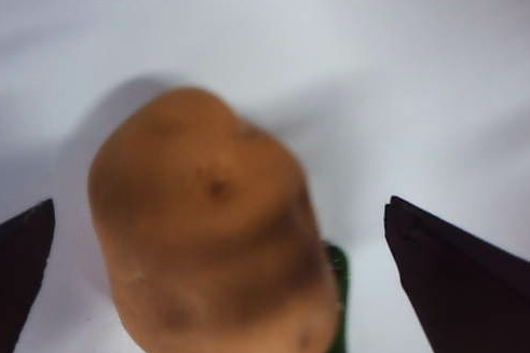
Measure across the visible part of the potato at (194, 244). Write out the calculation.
Real size ≈ 6.5 cm
Edges: (107, 272), (312, 208)
Apparent size = √((312 - 107)² + (272 - 208)²) = 215 px
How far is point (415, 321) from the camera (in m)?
0.090
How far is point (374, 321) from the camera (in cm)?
10.7
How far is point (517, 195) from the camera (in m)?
0.224
